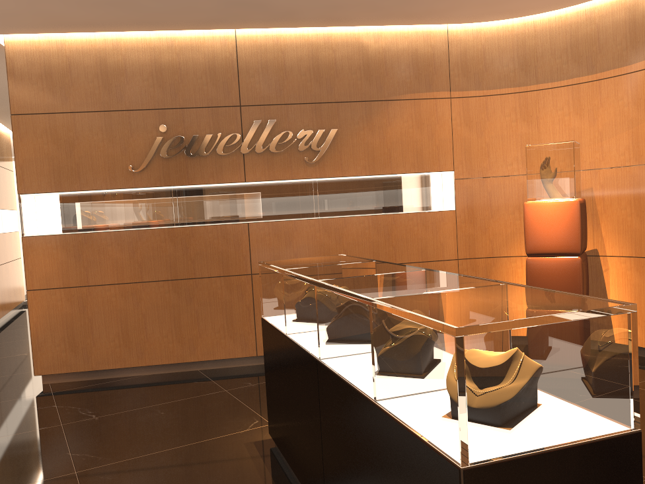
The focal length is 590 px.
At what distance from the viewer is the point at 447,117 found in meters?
6.03

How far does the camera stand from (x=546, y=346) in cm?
162

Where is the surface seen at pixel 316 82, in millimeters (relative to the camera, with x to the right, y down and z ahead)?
(-56, -1589, 5838)

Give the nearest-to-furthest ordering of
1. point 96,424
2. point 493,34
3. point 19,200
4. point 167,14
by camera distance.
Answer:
1. point 96,424
2. point 167,14
3. point 19,200
4. point 493,34

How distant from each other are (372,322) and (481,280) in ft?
1.93

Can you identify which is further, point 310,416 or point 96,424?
point 96,424

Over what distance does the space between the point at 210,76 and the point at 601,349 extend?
4844 mm

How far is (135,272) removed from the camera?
5.71 metres

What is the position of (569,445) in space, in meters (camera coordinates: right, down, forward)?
(0.70, 0.57, 1.65)

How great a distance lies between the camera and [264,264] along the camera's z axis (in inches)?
147

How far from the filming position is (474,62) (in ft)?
19.7

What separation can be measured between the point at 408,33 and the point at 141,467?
4.64 metres

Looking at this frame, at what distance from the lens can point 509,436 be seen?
1589mm

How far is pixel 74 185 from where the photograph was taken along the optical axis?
559 cm

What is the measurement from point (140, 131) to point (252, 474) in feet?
11.6

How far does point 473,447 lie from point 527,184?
408 cm

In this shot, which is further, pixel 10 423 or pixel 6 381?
pixel 6 381

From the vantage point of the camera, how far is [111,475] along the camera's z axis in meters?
3.58

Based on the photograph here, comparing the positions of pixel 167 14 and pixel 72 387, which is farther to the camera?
pixel 72 387

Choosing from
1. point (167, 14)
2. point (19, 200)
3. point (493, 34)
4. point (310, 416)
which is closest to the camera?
point (310, 416)

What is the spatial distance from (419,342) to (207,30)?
15.8ft

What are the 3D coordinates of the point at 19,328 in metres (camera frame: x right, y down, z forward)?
(-4.61, 1.31, 8.89)

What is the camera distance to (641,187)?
529 cm
